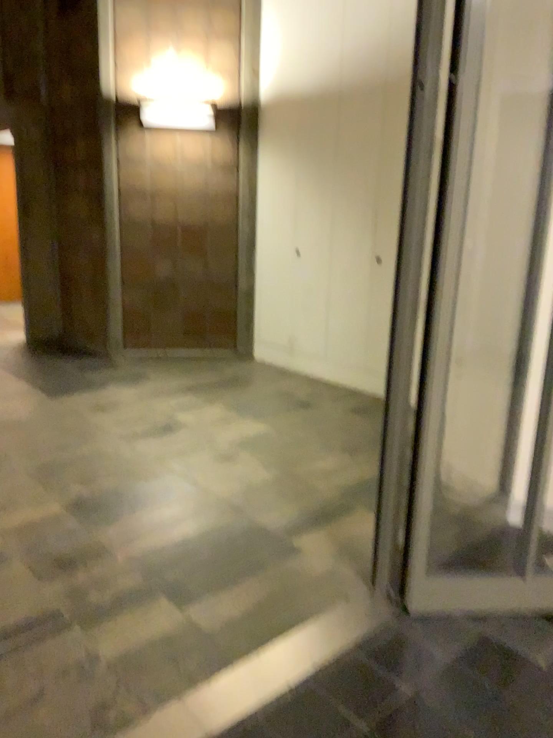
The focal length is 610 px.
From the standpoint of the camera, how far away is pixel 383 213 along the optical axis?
4352 mm

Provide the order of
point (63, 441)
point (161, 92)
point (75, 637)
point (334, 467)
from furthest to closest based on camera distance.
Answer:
point (161, 92) > point (63, 441) > point (334, 467) > point (75, 637)

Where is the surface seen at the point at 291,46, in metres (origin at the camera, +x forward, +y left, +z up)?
(4.84, -0.12, 2.49)

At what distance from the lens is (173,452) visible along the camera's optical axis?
3.42 m

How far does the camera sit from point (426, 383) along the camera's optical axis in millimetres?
1959

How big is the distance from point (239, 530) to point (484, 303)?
1.49 m

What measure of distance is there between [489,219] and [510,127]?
384 millimetres

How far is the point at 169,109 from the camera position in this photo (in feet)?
15.8

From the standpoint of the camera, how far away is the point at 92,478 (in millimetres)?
3061

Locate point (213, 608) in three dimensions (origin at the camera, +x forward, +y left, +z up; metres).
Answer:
(2.10, 0.21, -0.85)

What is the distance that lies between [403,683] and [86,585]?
114cm

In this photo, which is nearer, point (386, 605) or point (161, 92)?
point (386, 605)

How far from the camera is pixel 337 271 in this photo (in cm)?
481

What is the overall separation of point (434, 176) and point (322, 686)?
1537mm

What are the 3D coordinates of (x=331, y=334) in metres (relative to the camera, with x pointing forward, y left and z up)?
(4.96, -0.45, 0.21)

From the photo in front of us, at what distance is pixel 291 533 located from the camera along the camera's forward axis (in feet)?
8.57

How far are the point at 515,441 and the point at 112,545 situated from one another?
5.21 feet

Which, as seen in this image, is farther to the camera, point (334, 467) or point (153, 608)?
point (334, 467)

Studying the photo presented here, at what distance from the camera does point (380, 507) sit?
217cm

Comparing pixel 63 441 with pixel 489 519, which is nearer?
pixel 489 519

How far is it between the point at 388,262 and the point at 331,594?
8.95 ft

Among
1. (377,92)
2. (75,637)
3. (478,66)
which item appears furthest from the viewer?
(377,92)

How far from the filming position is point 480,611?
214cm
